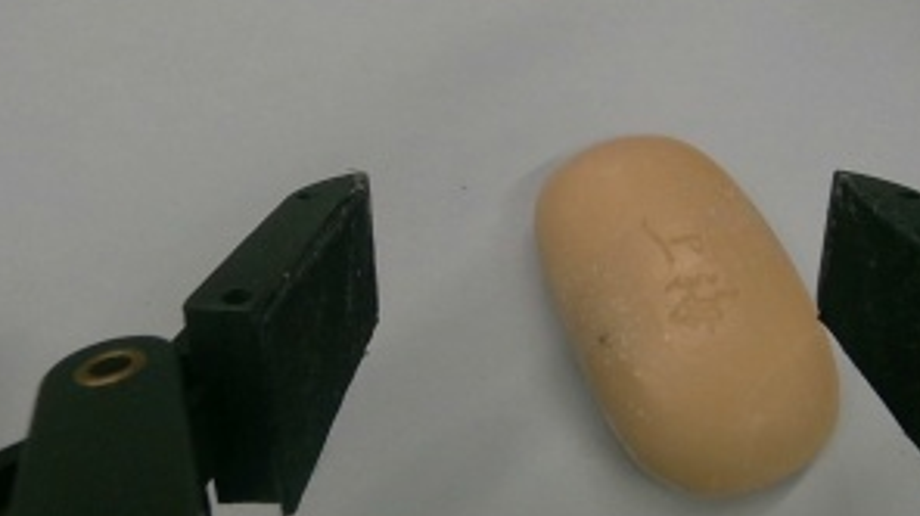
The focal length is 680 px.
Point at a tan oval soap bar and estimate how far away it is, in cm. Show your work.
Position in the image: (685, 309)
Edges: (600, 143), (770, 482)
Span in the image = √((770 − 600)² + (482 − 143)²) = 379 px
Actual span ≈ 8.9 cm
Distance = focal length × actual span ÷ span in the image = 680 × 8.9 ÷ 379 = 16.0 cm
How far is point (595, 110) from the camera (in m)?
0.214
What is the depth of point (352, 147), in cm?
20.6
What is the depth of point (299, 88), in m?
0.219
